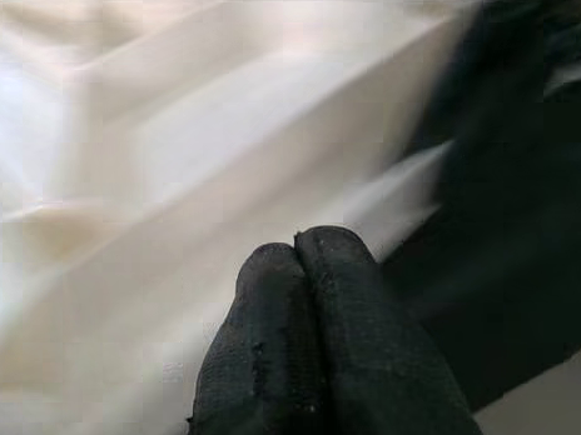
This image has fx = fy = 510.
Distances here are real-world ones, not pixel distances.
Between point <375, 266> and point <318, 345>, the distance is 2.0 centimetres.
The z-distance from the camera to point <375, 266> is 8.2 centimetres.
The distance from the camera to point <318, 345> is 6.7 centimetres.
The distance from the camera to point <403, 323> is 6.8 centimetres.
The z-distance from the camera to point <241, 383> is 6.2 centimetres.
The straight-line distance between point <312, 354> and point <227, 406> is 1.2 centimetres.
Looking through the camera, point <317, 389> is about 6.1 centimetres away.
